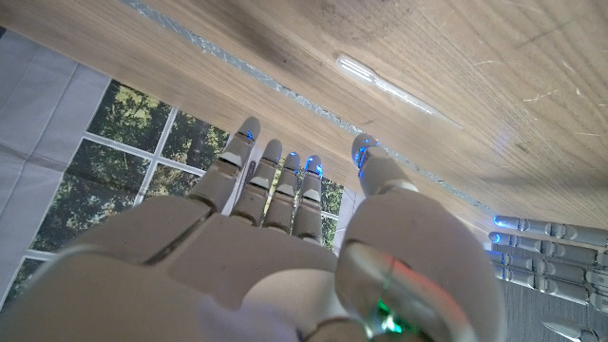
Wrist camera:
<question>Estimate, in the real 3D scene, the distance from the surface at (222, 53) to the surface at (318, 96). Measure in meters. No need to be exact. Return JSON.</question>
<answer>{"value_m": 0.12}</answer>
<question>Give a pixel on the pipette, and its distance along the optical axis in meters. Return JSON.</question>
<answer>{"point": [386, 83], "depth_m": 0.21}</answer>
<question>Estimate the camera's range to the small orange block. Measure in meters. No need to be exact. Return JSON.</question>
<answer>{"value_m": null}</answer>
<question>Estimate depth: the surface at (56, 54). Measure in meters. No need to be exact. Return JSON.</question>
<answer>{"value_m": 0.38}</answer>
